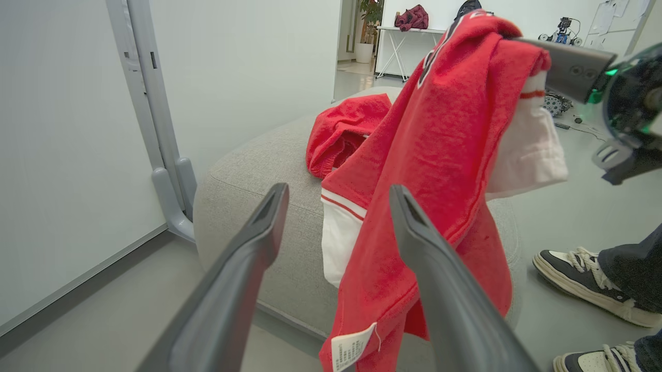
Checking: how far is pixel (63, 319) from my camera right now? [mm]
About 495 mm.
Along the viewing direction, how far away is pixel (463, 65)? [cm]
About 12.8 cm.
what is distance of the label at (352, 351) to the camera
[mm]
About 175 mm.
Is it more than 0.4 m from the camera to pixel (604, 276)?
Yes.
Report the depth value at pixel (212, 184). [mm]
About 433 mm.
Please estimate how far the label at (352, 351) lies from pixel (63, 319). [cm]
About 69.4 cm.
